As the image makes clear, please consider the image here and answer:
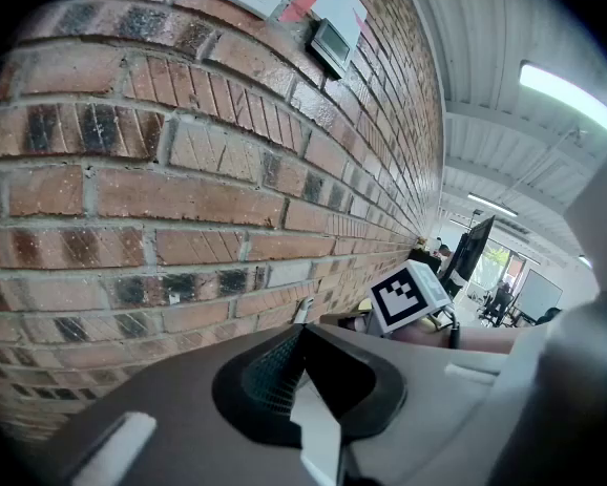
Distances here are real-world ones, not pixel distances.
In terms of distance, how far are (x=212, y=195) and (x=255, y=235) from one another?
0.087 meters

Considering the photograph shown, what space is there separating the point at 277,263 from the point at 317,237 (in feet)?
0.356

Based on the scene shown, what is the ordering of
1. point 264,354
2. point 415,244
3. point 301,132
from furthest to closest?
point 415,244 > point 301,132 > point 264,354

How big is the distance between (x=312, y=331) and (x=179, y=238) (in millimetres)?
180

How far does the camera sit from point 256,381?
5.7 centimetres

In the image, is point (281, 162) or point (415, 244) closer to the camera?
point (281, 162)

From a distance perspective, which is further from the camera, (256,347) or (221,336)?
(221,336)

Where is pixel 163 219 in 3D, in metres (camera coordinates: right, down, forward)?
(-0.155, -0.028, 0.141)

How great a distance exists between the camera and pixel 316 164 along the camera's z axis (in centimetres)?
26.3

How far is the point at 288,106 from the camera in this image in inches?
7.28

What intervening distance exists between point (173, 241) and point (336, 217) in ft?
1.049

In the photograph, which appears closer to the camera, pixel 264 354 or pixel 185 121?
pixel 264 354

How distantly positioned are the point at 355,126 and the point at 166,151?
340 mm

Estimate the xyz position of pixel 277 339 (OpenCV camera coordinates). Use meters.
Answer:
(-0.015, 0.056, 0.082)

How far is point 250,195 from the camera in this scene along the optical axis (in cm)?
20.5

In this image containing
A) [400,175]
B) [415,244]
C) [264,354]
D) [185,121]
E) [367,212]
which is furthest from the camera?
[415,244]

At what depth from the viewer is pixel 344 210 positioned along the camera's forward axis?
1.246 feet

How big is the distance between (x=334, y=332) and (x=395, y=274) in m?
0.123

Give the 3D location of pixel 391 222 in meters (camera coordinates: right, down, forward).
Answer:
(0.417, -0.103, 0.702)

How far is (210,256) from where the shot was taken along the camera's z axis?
0.644ft

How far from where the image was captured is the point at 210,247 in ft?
0.631

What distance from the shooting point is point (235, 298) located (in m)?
0.252

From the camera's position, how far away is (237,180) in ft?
0.608
